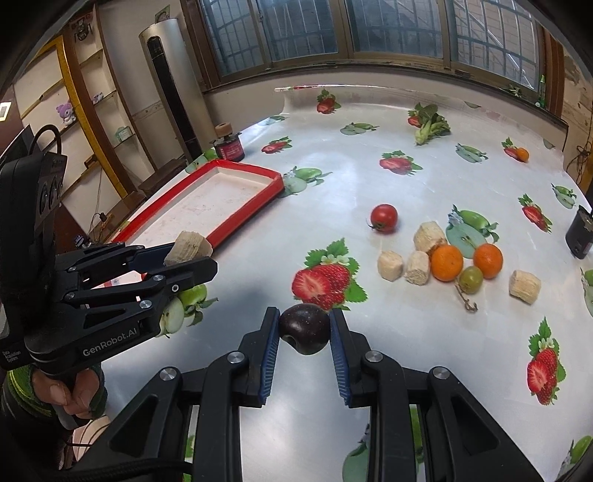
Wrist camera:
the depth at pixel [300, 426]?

0.141 metres, roughly.

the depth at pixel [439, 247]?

0.192 metres, roughly.

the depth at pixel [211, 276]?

0.158 metres, roughly.

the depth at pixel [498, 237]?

0.211 metres, roughly.

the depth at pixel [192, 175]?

0.395 metres, roughly.

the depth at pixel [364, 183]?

0.316 metres, roughly.

